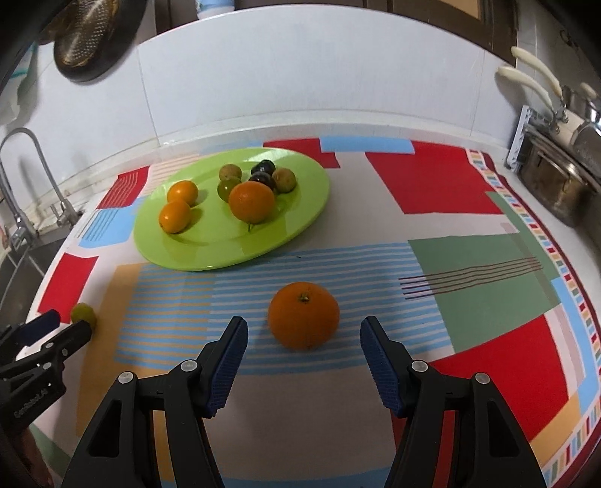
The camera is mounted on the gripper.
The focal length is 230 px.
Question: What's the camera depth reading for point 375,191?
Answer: 9.9 in

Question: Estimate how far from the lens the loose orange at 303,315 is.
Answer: 4.7 in

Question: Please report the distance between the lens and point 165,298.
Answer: 6.5 in

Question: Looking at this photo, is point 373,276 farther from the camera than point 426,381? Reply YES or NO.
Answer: YES

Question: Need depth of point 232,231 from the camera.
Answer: 8.2 in

